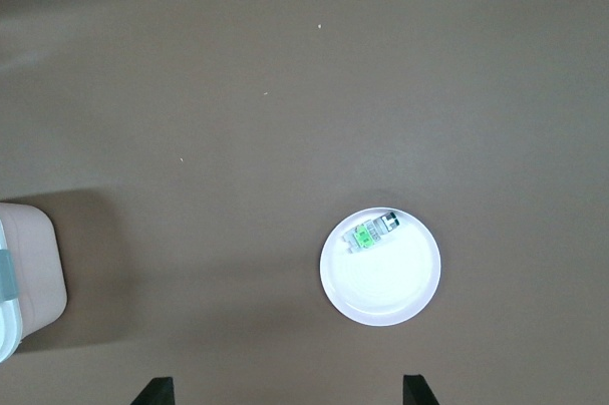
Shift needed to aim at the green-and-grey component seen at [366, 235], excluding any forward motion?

right: 9.3cm, up: 2.2cm

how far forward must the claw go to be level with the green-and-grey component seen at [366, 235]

about 41.9cm

